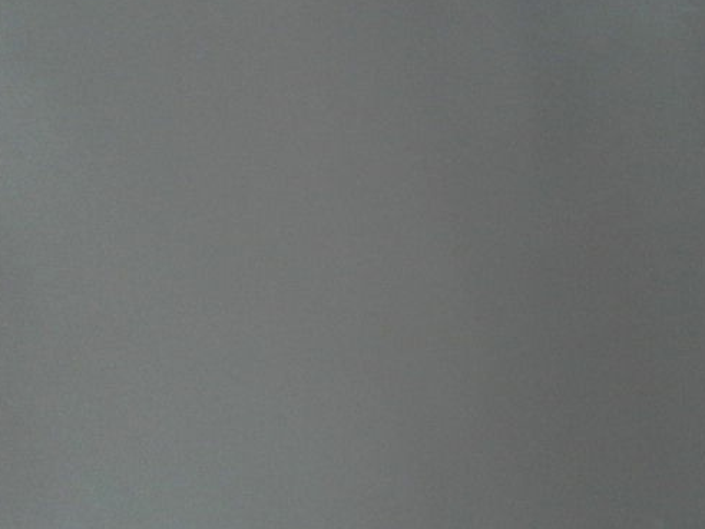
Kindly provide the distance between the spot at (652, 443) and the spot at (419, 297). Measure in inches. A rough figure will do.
6in.

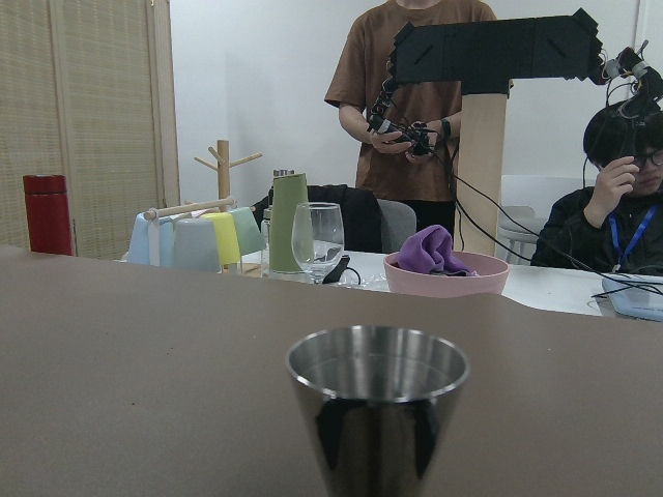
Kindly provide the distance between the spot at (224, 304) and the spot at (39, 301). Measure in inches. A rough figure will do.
8in.

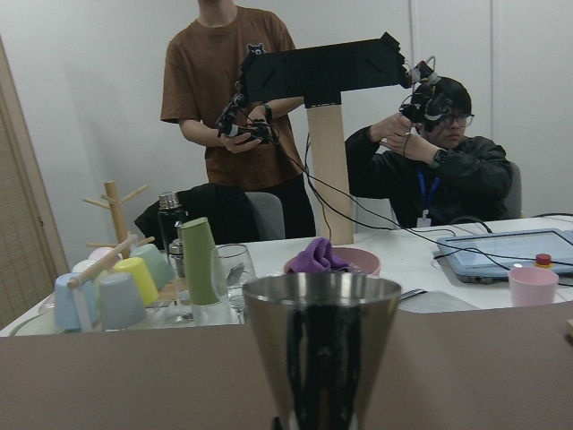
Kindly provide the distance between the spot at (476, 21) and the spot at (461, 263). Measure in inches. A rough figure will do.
75in.

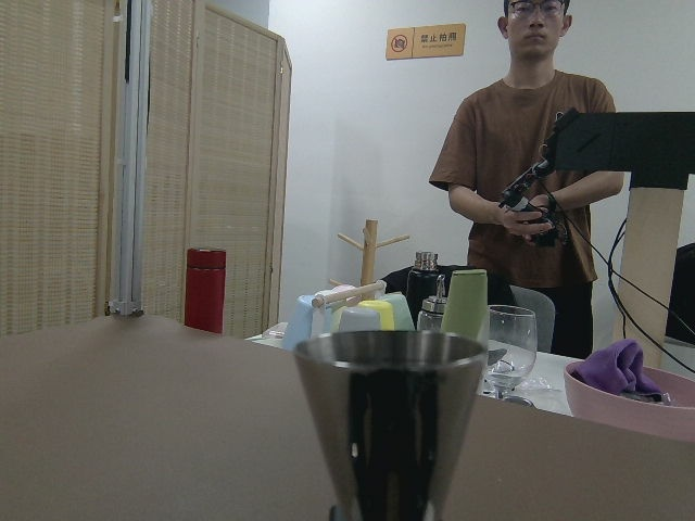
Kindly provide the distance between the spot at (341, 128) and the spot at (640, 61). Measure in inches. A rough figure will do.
56in.

